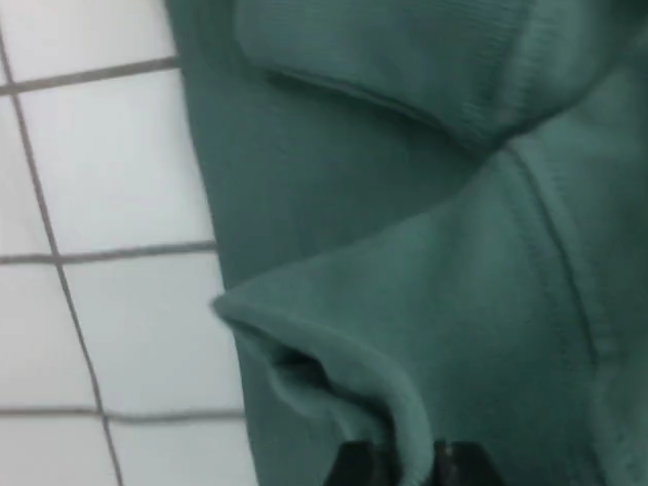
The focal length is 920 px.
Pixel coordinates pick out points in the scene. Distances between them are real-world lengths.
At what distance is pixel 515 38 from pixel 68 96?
107 mm

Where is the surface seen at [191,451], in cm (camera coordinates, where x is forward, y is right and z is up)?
(22.2, -3.1, -5.0)

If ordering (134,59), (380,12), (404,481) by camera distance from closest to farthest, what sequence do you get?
1. (404,481)
2. (380,12)
3. (134,59)

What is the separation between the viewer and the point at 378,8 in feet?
0.546

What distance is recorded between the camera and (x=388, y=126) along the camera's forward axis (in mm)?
179

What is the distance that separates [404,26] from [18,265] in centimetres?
12.0

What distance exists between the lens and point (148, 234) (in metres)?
0.214

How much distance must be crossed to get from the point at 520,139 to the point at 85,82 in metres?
0.102

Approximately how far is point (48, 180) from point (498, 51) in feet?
0.381

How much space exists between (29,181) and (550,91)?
128 mm

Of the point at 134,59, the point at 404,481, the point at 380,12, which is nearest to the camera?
the point at 404,481

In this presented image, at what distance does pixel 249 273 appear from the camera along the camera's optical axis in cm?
19.9

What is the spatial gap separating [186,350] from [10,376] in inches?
2.21

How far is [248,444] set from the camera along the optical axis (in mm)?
214

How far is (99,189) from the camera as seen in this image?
21.7 cm

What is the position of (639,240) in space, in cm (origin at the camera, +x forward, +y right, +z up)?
(15.9, 5.5, 0.0)

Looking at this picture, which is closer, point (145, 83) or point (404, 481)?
point (404, 481)

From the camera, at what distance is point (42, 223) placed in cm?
22.7

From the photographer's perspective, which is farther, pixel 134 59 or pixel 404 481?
pixel 134 59

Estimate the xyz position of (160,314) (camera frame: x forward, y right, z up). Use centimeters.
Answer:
(21.7, -3.8, -1.7)

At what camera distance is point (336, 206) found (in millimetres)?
186

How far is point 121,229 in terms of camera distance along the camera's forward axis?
0.711ft
